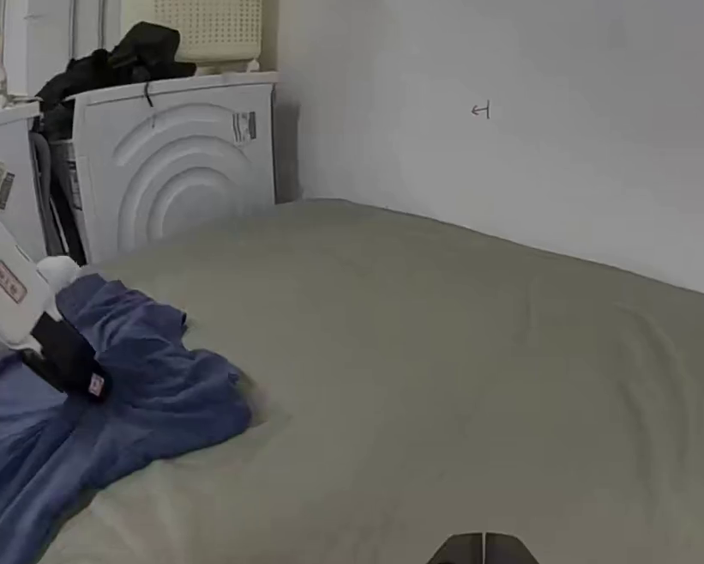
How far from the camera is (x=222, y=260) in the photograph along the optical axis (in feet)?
2.87

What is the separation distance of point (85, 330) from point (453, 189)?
2.712 feet

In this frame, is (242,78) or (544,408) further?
(242,78)

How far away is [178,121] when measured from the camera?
1.12m

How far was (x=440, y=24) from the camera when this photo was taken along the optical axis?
3.349ft

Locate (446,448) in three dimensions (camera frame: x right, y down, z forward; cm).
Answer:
(7.8, 14.4, 40.0)

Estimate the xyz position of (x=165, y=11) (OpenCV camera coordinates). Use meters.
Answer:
(-0.527, -0.694, 1.128)

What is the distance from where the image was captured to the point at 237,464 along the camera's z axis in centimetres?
39.8

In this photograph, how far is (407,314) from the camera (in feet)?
2.13

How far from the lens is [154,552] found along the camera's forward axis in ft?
1.04

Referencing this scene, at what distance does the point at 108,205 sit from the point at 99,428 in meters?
0.76

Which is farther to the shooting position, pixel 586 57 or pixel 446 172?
pixel 446 172

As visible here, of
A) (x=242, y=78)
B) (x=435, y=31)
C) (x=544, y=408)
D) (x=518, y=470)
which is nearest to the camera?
(x=518, y=470)

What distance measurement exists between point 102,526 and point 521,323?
53.4 centimetres

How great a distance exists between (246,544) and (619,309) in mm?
594

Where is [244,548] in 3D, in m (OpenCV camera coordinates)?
(-0.087, 0.186, 0.316)

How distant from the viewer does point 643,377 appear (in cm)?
47.3

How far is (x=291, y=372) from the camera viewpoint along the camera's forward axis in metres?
0.53

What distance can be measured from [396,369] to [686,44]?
0.77 metres

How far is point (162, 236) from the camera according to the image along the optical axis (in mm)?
1162

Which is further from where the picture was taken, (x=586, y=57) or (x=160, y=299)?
(x=586, y=57)

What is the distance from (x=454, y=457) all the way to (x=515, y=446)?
57 mm

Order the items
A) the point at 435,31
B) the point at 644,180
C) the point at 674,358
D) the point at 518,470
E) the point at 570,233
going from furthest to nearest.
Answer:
the point at 435,31
the point at 570,233
the point at 644,180
the point at 674,358
the point at 518,470
